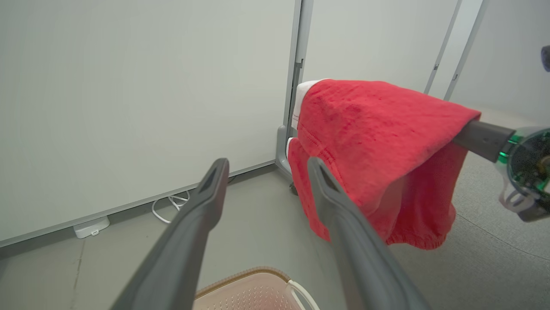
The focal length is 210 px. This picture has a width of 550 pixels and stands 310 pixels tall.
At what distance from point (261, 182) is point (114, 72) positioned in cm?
64.0

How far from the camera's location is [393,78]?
3.737 ft

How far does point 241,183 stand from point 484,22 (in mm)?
1531

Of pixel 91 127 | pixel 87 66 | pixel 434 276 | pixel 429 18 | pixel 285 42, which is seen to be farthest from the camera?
pixel 429 18

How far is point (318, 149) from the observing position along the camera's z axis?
185mm

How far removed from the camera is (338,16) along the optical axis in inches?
30.86

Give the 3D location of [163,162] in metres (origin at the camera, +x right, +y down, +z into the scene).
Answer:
(-0.363, 0.044, 0.672)

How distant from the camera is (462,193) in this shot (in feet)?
1.218

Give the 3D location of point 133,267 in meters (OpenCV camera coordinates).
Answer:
(-0.395, 0.331, 0.565)

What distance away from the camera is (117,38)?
0.478 metres

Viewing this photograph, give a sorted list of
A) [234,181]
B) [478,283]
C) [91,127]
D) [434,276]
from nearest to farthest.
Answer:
[478,283], [434,276], [91,127], [234,181]

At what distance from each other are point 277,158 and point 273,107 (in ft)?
0.806

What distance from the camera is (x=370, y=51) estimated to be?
95.2 cm

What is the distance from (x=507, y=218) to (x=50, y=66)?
934 millimetres

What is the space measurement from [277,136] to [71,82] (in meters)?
0.664

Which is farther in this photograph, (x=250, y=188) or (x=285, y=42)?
(x=250, y=188)

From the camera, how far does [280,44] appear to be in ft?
2.366

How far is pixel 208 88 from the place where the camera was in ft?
2.137

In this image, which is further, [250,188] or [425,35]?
[425,35]

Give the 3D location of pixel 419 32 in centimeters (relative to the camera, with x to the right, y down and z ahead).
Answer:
(76.2, -61.3, 107.5)

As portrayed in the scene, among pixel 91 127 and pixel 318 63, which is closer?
pixel 91 127

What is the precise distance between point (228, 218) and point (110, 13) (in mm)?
658

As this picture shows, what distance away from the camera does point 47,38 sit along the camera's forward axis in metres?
0.410
